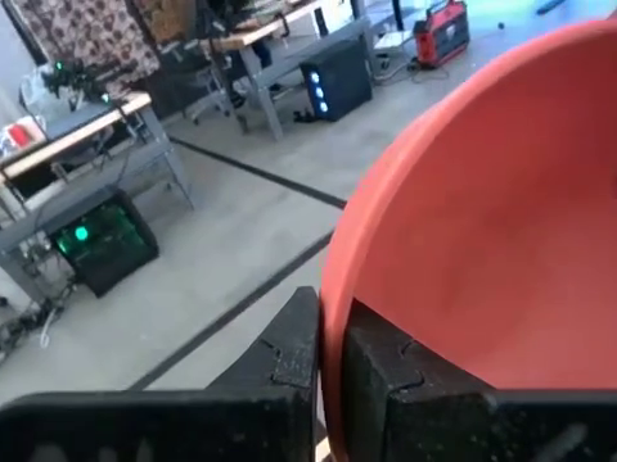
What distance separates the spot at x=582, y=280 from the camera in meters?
0.151
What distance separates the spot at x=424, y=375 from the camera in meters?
0.063
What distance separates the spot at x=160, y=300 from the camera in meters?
2.012
